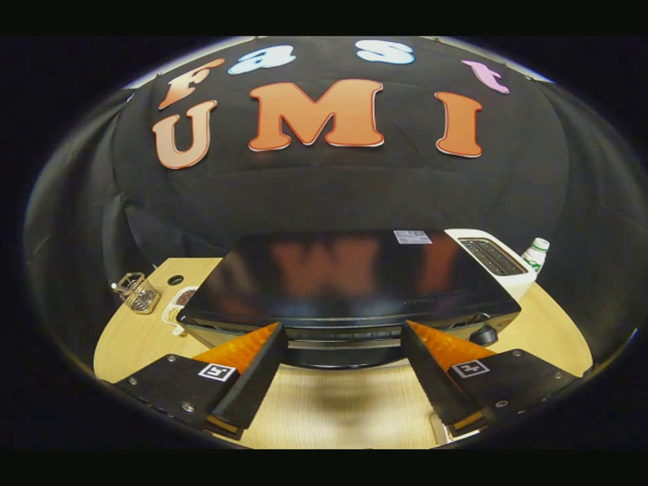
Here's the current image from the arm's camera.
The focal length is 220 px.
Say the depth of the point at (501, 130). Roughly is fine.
42 cm
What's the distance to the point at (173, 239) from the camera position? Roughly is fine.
77 cm
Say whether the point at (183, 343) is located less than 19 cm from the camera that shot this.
no
